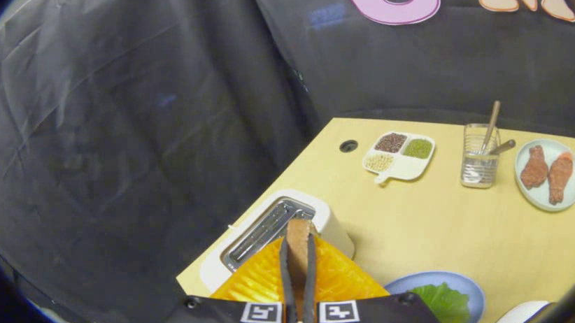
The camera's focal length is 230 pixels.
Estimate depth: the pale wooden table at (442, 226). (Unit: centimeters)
33.6 cm
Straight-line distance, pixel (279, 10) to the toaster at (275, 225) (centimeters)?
84.9 cm
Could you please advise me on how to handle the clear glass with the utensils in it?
Grip it gently around its sides and keep it upright so the utensils don't tip out.
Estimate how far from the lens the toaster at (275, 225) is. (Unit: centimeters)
31.6 cm
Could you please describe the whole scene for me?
A gripper with orange parts and black-and-white markers is holding a brown item near a white toaster on a pale wooden table. Also on the table are a divided white dish with three fillings, a clear glass holding utensils, a pale plate with two reddish-brown pieces of food, and a blue plate with leafy greens. Dark fabric hangs behind and beside the table.
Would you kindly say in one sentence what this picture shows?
The picture shows a gripper holding a brown item by a white toaster, on a table set with food and dishes.
